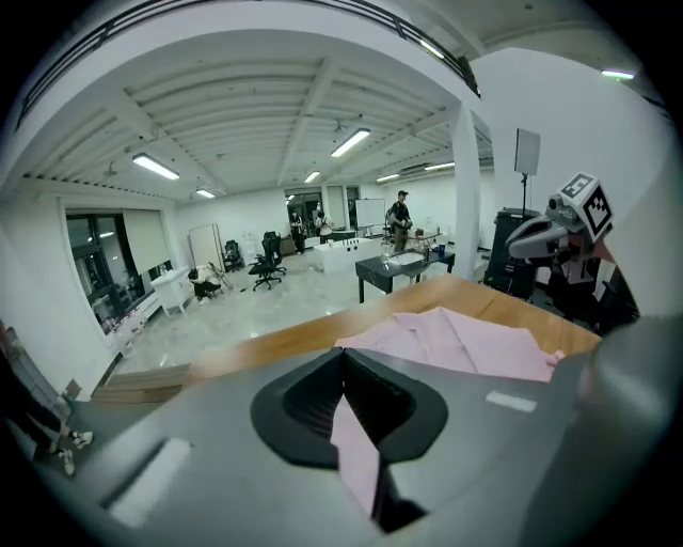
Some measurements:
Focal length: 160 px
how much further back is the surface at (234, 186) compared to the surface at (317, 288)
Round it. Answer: My estimate is 1.3 meters.
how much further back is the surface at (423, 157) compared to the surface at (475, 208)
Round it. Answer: My estimate is 2.2 meters.
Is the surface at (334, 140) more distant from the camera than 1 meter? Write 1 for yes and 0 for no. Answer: 1
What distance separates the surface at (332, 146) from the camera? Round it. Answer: Maybe 3.1 meters.
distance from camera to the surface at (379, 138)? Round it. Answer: Roughly 2.8 meters from the viewpoint.
